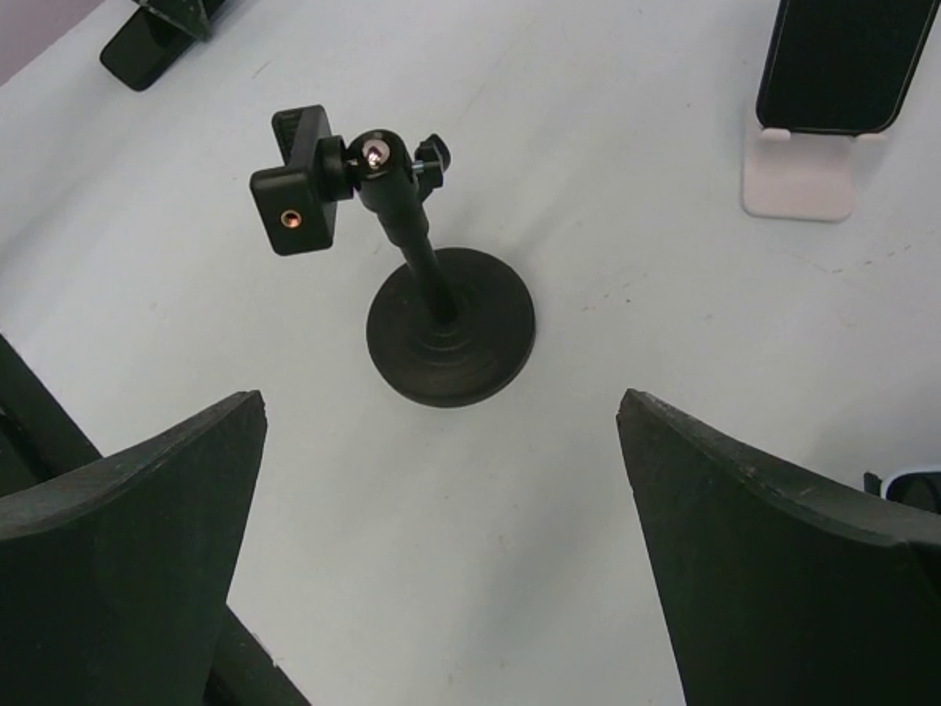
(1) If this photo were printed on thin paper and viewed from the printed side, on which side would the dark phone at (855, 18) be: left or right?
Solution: right
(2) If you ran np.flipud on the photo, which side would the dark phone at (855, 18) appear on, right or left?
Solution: right
